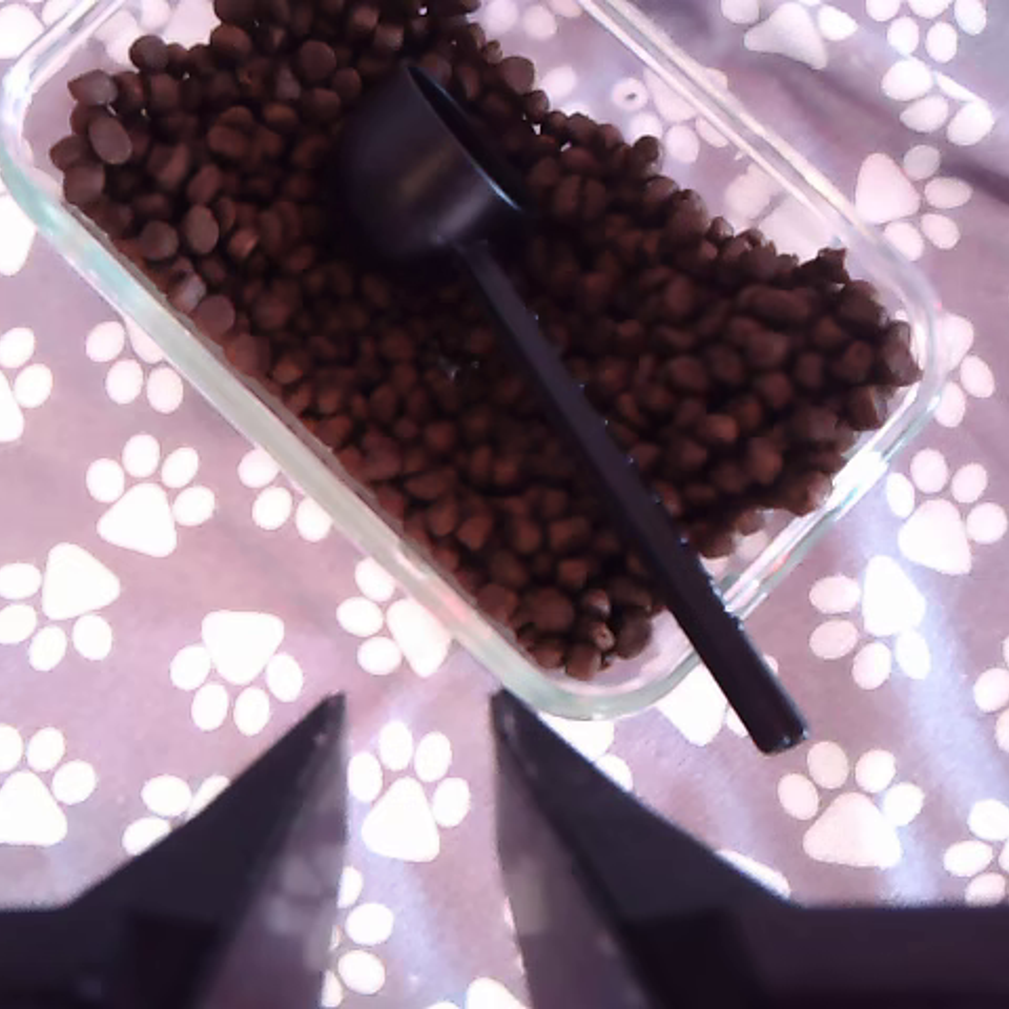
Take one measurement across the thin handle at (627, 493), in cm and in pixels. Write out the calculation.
True size ≈ 11.8 cm
Edge pixels: (469, 246), (789, 747)
Size in pixels = sqrt((789 - 469)^2 + (747 - 246)^2) = 594 px
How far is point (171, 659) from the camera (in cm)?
24.5
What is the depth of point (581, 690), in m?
0.190
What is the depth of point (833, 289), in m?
0.200
